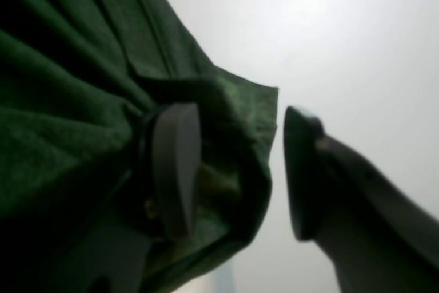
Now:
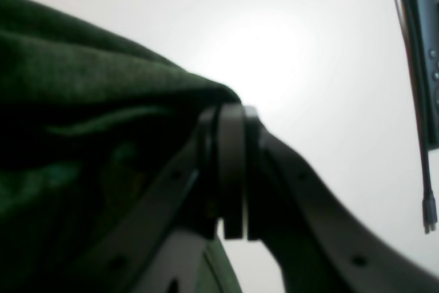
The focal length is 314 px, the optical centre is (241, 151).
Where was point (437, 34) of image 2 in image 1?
out of view
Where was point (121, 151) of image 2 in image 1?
out of view
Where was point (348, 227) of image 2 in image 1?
on the gripper
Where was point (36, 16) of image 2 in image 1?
out of view
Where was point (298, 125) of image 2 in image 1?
out of view
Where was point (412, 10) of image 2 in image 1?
out of view
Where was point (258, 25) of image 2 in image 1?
out of view
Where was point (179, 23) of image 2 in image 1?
out of view
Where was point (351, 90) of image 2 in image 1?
out of view
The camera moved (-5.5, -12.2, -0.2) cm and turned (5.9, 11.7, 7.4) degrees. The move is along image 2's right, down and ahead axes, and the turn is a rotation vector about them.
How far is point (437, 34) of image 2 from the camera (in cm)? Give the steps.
Same point in image 1: out of view, so can't triangulate
Depth ≈ 30.1 cm
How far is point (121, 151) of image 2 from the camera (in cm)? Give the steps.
Same point in image 1: out of view, so can't triangulate
Depth ≈ 12.3 cm
